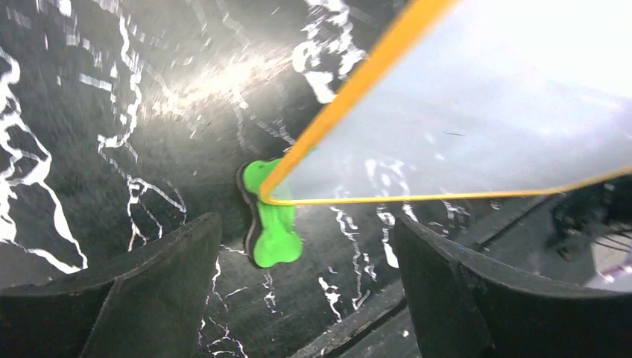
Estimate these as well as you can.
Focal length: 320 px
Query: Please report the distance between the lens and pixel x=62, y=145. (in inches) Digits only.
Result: 7.5
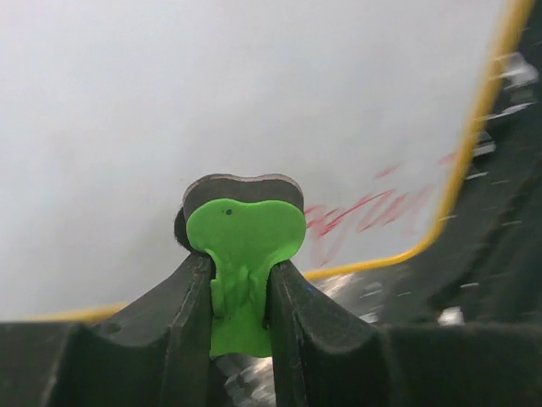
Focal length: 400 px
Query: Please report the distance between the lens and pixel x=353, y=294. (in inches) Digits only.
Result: 9.4
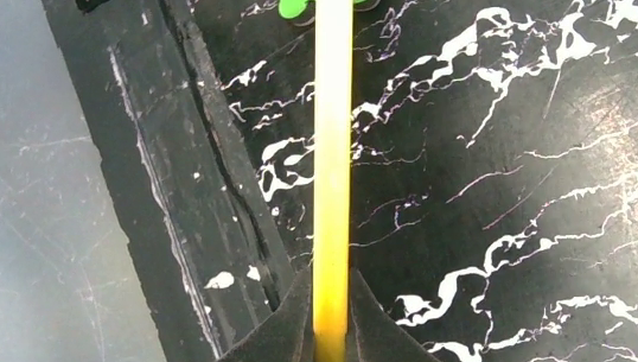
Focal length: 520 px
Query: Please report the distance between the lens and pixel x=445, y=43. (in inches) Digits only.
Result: 13.7
